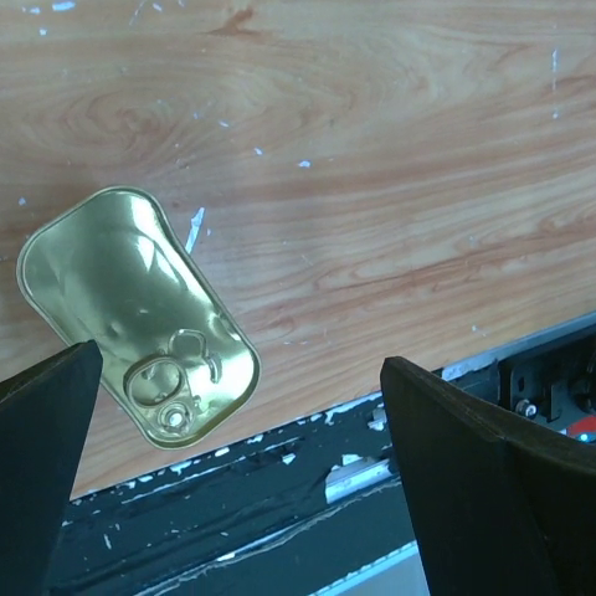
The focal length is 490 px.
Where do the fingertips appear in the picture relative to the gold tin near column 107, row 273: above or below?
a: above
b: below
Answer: b: below
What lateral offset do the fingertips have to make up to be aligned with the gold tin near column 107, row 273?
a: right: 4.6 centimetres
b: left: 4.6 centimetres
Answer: b: left: 4.6 centimetres
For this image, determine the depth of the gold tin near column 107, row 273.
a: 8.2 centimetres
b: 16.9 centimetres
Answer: b: 16.9 centimetres
